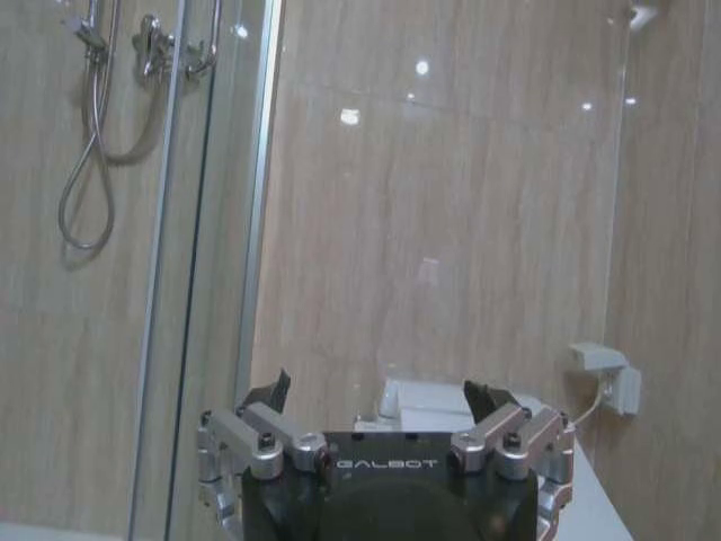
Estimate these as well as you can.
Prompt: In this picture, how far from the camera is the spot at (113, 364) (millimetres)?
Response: About 925 millimetres.

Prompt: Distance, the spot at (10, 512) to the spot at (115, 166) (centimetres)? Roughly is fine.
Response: About 69 centimetres.

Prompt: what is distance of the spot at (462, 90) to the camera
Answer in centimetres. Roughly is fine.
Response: About 98 centimetres.

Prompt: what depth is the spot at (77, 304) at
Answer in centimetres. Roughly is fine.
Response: About 92 centimetres.

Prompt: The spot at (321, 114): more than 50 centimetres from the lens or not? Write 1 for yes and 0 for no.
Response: 1

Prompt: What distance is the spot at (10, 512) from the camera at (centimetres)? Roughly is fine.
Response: About 91 centimetres.

